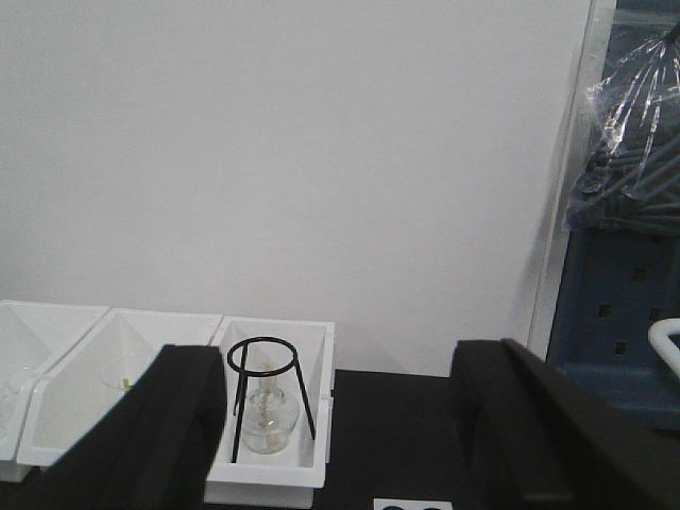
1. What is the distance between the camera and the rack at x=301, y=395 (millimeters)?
Roughly 650 mm.
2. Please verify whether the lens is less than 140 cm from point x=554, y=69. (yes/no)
Yes.
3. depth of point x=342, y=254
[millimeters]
Roughly 763 mm.
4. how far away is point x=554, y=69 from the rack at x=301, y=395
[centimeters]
Roughly 52.1 cm.
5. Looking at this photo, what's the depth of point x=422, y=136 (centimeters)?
Roughly 70.4 cm.
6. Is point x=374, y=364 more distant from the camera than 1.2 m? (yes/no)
No.
